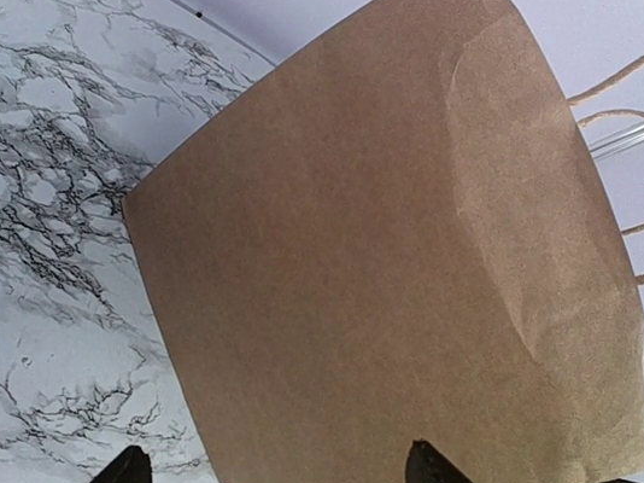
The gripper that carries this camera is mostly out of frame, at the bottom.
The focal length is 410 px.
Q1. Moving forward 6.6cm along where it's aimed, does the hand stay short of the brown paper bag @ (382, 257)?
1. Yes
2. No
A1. 1.

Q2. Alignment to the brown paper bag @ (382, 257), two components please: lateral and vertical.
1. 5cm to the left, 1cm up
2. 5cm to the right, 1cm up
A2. 2.

